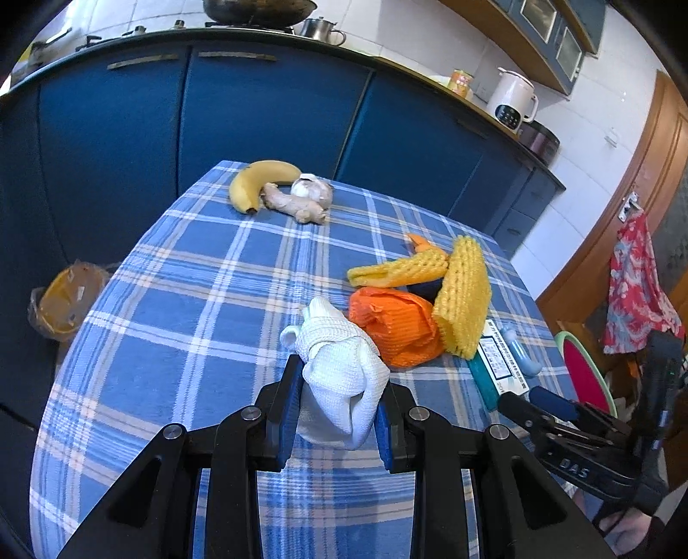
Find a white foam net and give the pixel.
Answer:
[339,378]

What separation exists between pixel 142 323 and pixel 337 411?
0.518 ft

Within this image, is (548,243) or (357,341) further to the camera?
(548,243)

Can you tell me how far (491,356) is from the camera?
0.692 ft

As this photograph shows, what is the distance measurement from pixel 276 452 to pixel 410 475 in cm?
12.5

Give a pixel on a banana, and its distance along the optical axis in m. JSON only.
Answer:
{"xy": [258, 183], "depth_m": 0.296}

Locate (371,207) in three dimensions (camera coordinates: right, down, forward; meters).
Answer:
(0.050, -0.127, 0.377)

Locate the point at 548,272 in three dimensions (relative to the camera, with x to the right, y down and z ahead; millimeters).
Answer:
(1168, -117, 1133)

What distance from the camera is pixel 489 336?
23.0 centimetres

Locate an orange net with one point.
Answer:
(394,331)

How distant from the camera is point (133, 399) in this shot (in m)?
0.118

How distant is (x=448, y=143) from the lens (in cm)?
62.9

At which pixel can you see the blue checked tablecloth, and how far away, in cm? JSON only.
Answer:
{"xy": [194, 300], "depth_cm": 18.4}

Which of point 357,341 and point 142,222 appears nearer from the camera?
point 357,341

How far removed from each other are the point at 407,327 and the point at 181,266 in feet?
0.628

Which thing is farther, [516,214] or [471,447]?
[516,214]

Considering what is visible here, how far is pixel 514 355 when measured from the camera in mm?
239

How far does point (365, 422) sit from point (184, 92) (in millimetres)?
581

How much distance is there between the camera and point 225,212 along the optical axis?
0.895 ft

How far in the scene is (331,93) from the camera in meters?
0.447

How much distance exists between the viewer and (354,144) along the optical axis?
1.839ft
